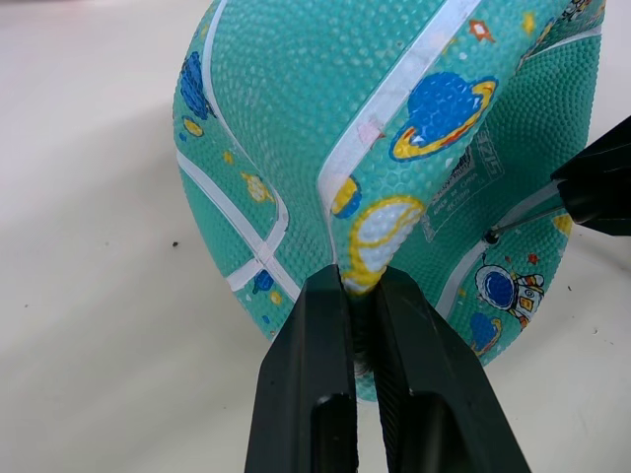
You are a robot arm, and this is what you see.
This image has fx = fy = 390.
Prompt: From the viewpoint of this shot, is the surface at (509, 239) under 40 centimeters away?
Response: yes

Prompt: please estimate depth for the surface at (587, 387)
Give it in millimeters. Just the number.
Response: 186

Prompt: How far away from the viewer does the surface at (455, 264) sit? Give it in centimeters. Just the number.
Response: 15.6

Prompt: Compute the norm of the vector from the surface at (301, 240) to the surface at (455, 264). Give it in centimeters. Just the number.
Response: 7.5

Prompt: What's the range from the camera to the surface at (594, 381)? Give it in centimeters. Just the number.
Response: 18.7

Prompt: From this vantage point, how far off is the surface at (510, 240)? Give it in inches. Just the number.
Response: 6.3

